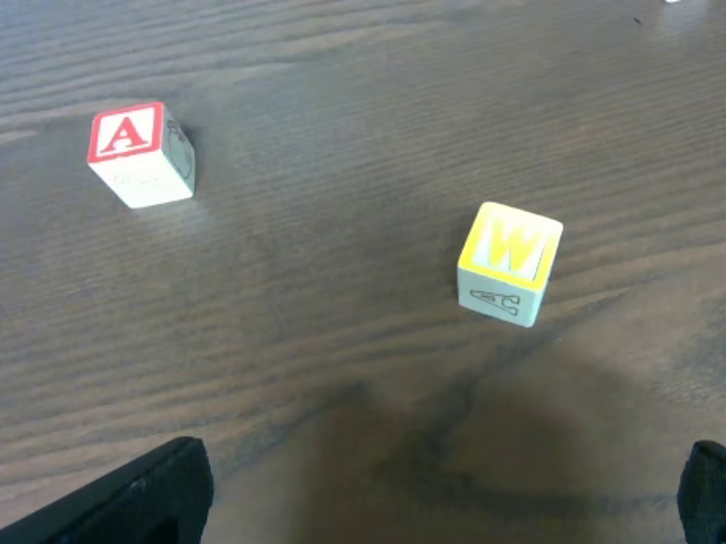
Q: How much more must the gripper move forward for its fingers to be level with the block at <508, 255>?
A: 0.090 m
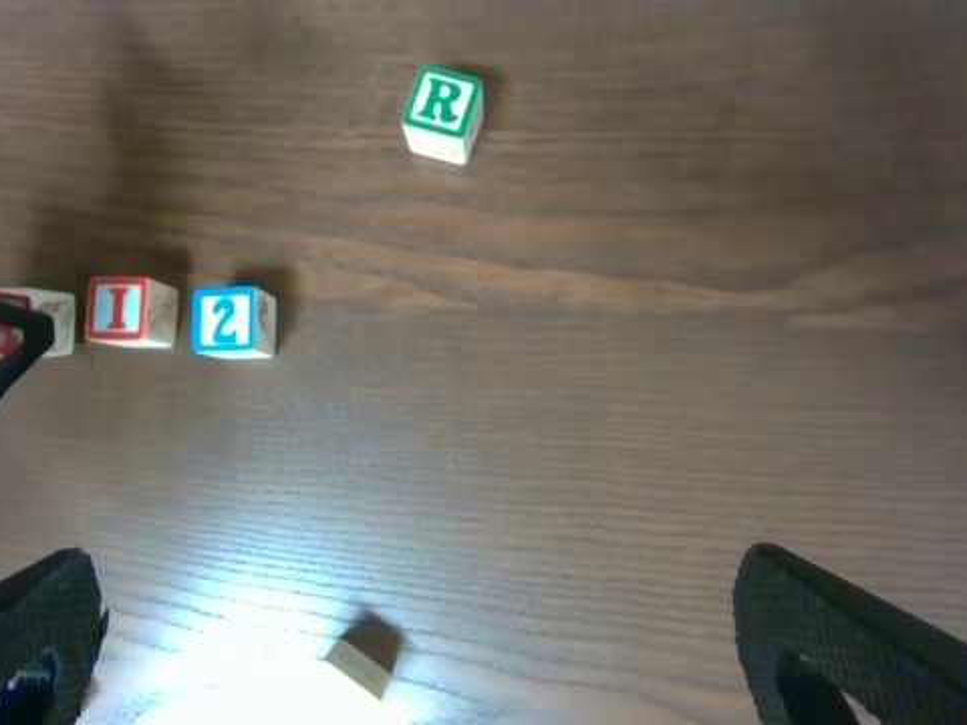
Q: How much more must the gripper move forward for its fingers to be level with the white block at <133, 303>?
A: 0.211 m
